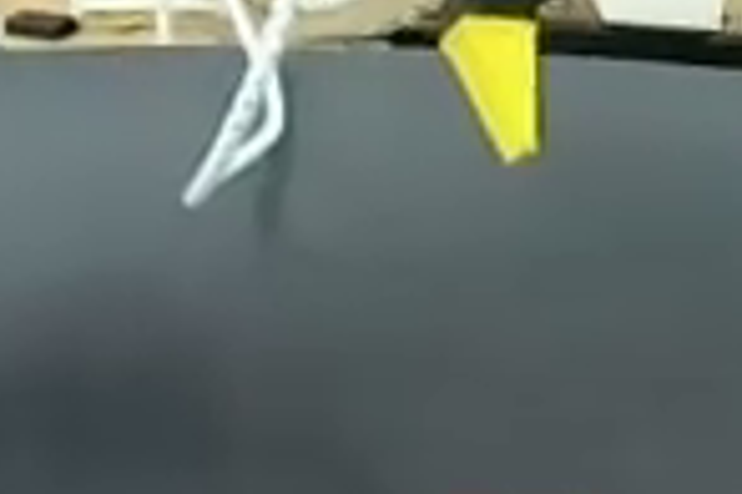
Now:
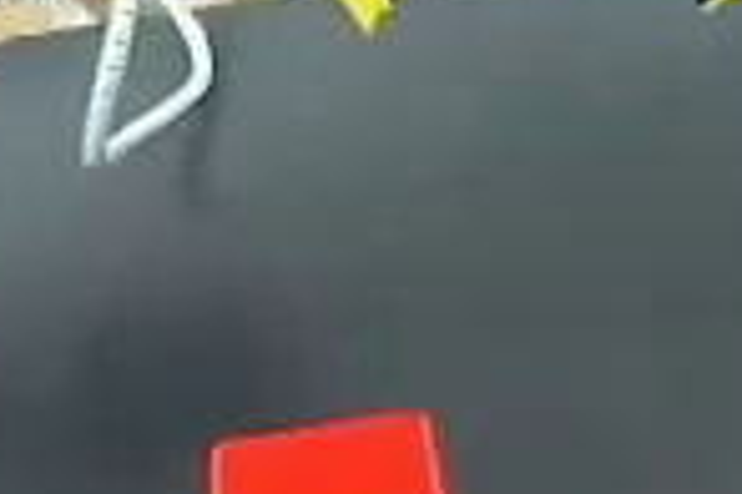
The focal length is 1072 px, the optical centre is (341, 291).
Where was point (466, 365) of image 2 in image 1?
[519, 441]
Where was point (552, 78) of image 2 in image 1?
[601, 179]
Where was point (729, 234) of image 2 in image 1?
out of view
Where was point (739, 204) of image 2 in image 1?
out of view
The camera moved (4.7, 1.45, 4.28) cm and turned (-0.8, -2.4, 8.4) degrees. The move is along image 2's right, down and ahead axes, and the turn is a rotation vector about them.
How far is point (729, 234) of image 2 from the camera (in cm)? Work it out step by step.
Match in image 1: out of view, so can't triangulate
Depth ≈ 36.5 cm
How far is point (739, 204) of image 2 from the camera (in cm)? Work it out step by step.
Match in image 1: out of view, so can't triangulate
Depth ≈ 37.9 cm
